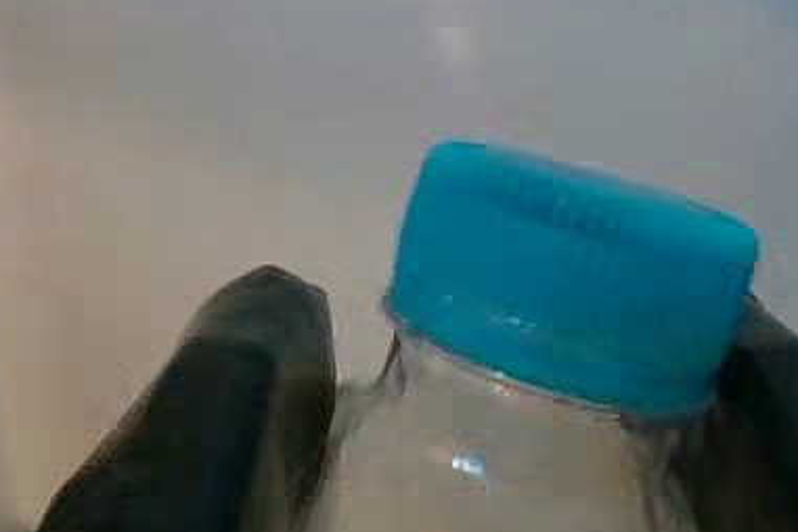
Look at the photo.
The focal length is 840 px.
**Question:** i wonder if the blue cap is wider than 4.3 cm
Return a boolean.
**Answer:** false

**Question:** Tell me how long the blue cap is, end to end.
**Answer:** approximately 3.1 cm

